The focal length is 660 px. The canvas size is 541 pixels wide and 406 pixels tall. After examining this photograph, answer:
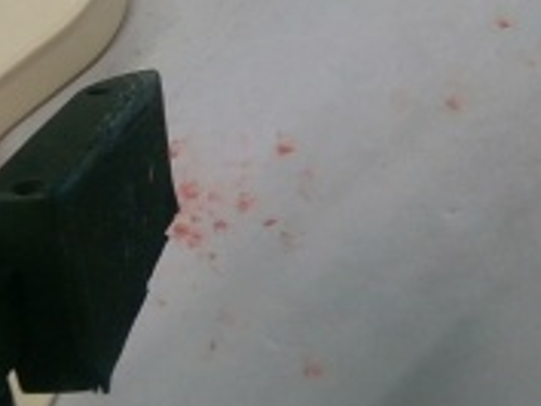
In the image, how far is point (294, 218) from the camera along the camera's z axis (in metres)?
0.166

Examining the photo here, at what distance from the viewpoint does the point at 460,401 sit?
0.136 metres

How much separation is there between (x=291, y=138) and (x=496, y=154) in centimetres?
5.3

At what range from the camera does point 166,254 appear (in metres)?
0.172

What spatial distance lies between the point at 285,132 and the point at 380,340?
6.2 centimetres

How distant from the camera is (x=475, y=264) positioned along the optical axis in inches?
5.79

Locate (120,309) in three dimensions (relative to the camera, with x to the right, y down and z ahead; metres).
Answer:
(-0.020, 0.014, 0.094)

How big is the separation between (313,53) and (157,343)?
0.088 meters

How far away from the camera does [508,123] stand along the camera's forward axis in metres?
0.159

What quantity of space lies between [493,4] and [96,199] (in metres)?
0.133

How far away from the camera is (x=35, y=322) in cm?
8.4

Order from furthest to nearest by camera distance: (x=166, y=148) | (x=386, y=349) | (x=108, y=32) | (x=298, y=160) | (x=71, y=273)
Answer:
(x=108, y=32) > (x=298, y=160) > (x=386, y=349) > (x=166, y=148) > (x=71, y=273)

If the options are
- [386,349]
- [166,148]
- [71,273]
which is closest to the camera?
[71,273]

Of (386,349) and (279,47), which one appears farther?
(279,47)

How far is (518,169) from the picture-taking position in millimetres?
153

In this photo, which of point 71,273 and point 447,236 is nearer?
point 71,273

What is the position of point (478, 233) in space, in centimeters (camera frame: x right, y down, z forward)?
(4.8, 0.7, 15.0)

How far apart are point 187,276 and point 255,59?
2.61 inches

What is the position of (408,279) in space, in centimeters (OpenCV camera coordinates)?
(3.2, 1.7, 15.0)

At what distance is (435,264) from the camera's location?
0.492ft

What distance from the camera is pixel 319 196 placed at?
166mm

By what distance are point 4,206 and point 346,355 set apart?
0.089 meters
